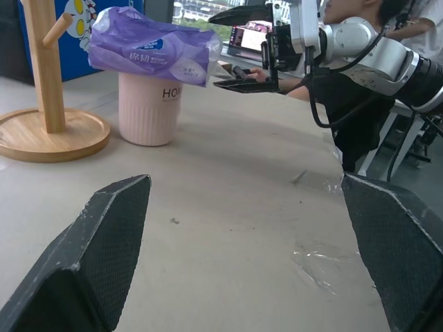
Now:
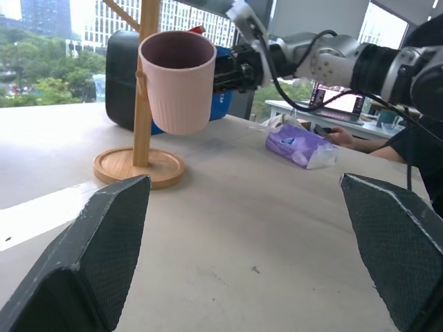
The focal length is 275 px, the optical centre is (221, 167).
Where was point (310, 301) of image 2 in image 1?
[228, 243]
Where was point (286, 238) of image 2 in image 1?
[205, 186]
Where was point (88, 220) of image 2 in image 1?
on the gripper
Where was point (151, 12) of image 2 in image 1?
out of view
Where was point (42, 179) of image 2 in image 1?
out of view
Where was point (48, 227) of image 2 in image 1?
out of view
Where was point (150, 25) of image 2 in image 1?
out of view
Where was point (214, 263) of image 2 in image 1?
hidden
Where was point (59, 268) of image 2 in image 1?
on the gripper
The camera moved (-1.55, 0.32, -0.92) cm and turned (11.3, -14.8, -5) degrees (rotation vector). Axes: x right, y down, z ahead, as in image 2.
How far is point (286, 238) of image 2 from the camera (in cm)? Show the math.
Match in image 1: (205, 186)
Lens distortion: small
Without the rotation = (205, 186) rotated by (-11.3, 14.8, 5) degrees = (273, 245)
Shift in x = 273 - 286 = -13 px
Pixels from centre = 273 - 221 = 52 px
Depth = (focal length · move right - pixels from centre · move ahead) / shift = (275 · (-1.55) - 52 · (-0.92)) / (-13) = (-426.25 - (-47.84)) / (-13) = -378.41 / (-13) = 29.1 cm
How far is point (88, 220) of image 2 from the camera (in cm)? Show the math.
Match in image 1: it moves with the camera, so can't triangulate
Estimated depth ≈ 6.5 cm
